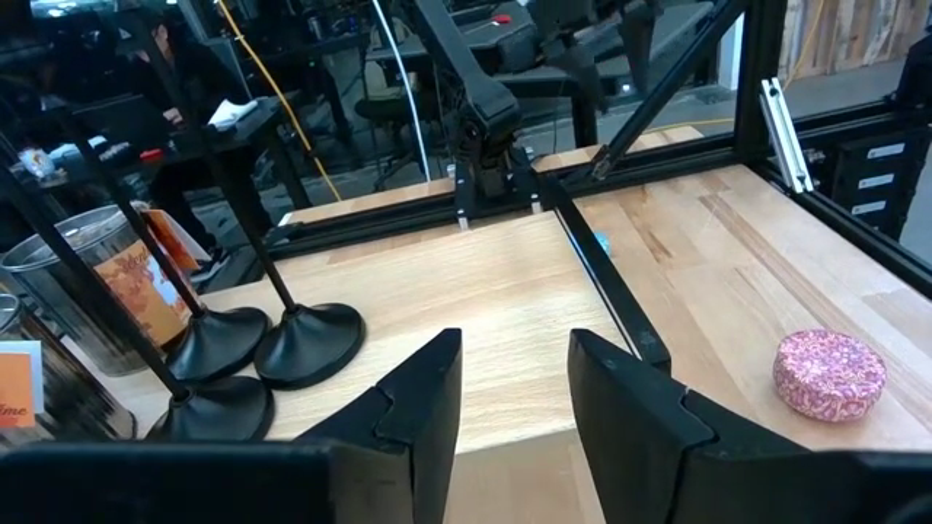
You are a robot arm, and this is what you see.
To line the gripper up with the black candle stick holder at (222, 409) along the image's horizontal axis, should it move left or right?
left

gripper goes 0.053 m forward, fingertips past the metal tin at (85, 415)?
nope

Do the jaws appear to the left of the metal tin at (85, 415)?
nope

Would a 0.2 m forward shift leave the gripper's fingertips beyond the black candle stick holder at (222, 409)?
yep

